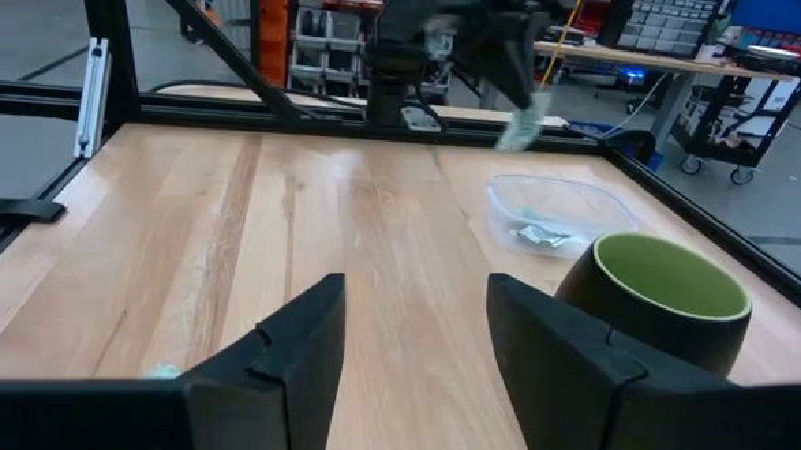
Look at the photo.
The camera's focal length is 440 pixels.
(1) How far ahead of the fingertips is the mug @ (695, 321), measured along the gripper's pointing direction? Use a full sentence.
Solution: In the gripper's forward direction, the gap from the tips to the mug @ (695, 321) measures 3.9 inches.
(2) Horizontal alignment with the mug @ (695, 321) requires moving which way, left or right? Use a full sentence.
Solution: The lateral correction needed for the mug @ (695, 321) is to the right.
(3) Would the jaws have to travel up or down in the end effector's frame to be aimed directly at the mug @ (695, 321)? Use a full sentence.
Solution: For pointing at the mug @ (695, 321), the required vertical shift in the gripper's frame is down.
